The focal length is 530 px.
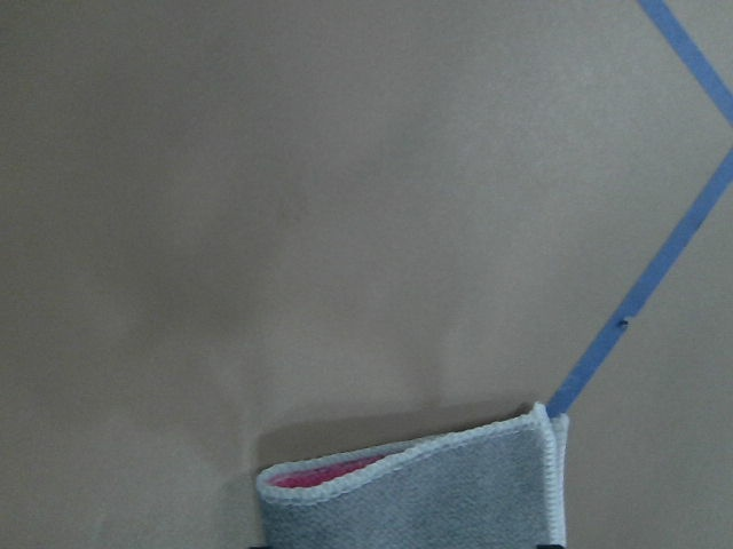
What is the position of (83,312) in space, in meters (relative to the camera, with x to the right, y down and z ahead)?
(-0.089, 0.011, 0.167)

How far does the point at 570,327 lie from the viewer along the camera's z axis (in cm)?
21.9

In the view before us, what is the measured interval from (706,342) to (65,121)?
0.270 meters

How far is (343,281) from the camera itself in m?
0.190

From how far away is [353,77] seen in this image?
18.4cm

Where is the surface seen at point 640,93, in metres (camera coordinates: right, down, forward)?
(0.113, -0.076, 0.218)

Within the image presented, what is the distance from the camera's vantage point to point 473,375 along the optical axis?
208mm

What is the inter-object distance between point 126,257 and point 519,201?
5.62 inches

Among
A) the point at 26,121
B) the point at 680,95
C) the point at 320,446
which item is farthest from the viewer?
the point at 680,95

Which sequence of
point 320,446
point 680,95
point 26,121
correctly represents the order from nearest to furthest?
1. point 26,121
2. point 320,446
3. point 680,95

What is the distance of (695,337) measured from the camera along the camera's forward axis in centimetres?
23.9

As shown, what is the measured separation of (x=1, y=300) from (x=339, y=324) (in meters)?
0.106

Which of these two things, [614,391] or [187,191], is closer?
[187,191]

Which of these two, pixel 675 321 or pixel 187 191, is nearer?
pixel 187 191

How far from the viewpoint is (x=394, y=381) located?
0.655ft

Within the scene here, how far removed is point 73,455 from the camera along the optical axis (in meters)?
0.171

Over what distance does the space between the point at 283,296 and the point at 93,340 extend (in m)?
0.062

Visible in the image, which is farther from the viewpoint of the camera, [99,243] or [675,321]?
[675,321]

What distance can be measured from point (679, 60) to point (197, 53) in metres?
0.193

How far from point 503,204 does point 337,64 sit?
80mm

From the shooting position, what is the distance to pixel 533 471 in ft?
0.693

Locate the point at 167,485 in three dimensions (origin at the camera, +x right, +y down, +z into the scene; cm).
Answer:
(-6.7, 7.1, 18.0)

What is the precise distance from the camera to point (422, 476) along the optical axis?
19.3cm
